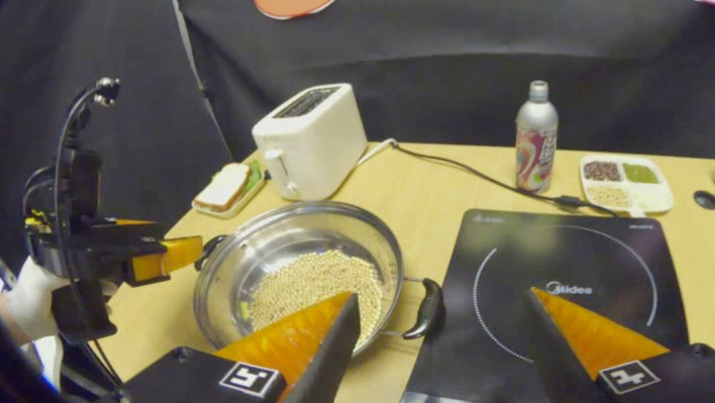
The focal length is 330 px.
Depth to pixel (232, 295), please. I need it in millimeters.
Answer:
I'd say 386 millimeters.
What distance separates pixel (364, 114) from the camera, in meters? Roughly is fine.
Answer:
Its depth is about 0.78 meters.
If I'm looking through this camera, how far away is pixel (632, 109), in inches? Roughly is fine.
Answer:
The depth is 19 inches.
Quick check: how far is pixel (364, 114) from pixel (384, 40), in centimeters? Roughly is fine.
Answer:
roughly 22 centimeters
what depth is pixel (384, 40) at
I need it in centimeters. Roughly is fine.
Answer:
64 centimeters, roughly.
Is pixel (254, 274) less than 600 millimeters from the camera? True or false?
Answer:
True
